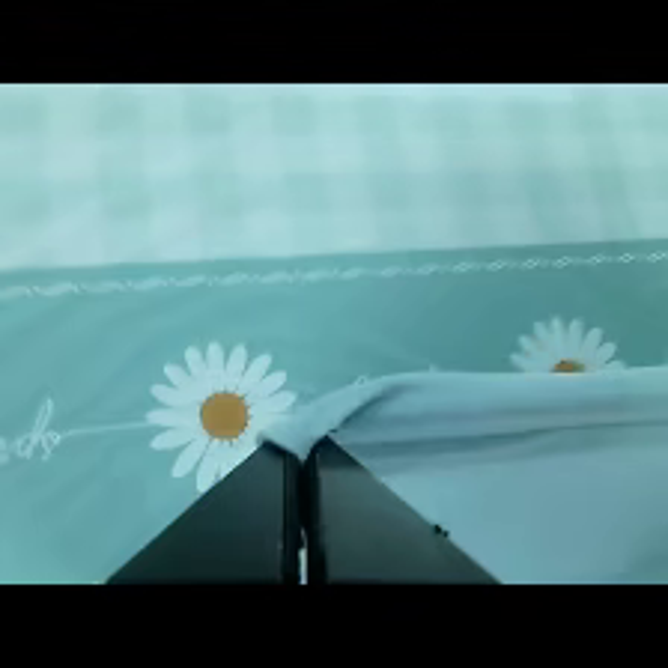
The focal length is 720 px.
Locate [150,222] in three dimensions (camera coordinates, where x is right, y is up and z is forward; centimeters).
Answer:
(-13.5, 10.4, 60.2)

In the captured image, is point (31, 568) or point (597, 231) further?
point (597, 231)

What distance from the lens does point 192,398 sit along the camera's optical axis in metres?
0.57

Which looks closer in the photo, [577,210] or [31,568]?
[31,568]

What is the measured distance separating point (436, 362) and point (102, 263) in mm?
292

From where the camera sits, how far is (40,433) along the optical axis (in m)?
0.54

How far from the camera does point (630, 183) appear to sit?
713 millimetres

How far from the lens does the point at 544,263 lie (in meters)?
0.67

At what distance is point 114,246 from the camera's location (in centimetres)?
58.9

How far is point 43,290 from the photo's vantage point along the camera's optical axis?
0.56 meters

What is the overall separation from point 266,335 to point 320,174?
161 millimetres

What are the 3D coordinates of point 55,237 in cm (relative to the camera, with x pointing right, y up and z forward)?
(-20.7, 8.8, 57.8)

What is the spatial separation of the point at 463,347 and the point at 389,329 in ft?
0.23

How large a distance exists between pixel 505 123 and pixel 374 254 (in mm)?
202

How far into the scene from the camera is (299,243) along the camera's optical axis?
2.052 feet

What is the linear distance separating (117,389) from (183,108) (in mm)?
264

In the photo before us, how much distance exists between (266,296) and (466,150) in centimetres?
24.7

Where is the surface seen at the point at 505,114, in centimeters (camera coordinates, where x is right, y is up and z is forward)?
(19.1, 22.7, 70.5)

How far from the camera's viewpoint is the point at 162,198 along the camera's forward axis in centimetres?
60.9

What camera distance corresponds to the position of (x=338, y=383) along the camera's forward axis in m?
0.60
